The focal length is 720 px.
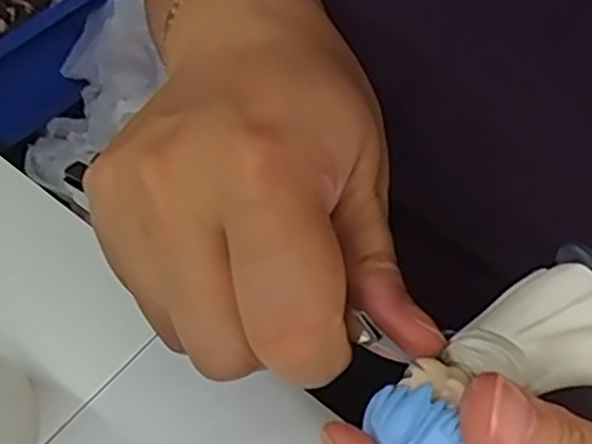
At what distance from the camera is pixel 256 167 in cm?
14.5

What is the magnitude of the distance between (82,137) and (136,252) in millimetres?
757

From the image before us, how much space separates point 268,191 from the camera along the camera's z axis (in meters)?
0.144

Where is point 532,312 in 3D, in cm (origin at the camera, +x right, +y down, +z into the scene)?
(4.7, 1.8, 14.4)

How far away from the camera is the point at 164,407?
279 mm

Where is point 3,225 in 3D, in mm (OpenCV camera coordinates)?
(-141, 3, 349)

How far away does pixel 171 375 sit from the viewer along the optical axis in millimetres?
287

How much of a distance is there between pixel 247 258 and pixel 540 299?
0.196ft

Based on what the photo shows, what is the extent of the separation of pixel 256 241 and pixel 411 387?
0.138ft

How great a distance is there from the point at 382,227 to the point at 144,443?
15.7cm

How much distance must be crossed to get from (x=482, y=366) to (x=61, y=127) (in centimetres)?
86.7

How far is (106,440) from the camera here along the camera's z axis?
10.78 inches

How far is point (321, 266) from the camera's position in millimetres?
143

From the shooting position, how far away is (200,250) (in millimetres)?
152

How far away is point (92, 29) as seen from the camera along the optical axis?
2.869 feet

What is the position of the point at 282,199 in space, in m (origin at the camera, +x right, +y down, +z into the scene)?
(-0.003, -0.004, 0.143)

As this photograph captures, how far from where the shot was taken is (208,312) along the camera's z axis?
0.153 m
